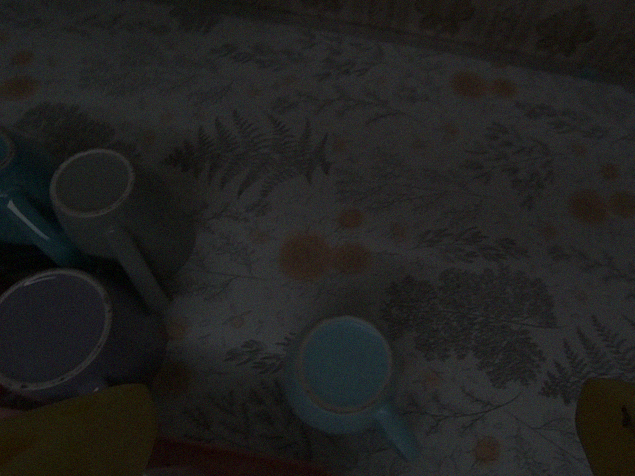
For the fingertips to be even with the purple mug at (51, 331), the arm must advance 14.4 centimetres.
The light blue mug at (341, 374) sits 16.2 centimetres from the gripper's fingertips.
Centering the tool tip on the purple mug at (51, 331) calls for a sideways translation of 18.7 centimetres left.
